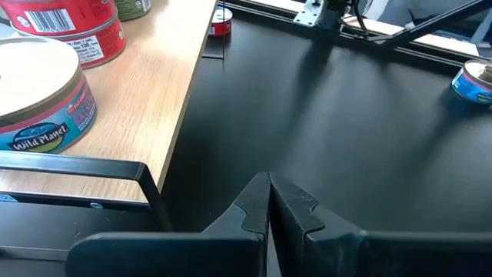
Aligning the claw with the gold-lidded tin at x=48, y=110 in the gripper's frame takes 0.131 meters left and 0.022 meters up.
For pointing at the red-sided tin at x=50, y=18, the required shift in the wrist image is up.
Only counting the approach direction, the red-sided tin at x=50, y=18 is forward of the fingertip plane by 0.115 meters.
The distance from the camera to the gold-lidded tin at x=48, y=110 is 0.149 meters.
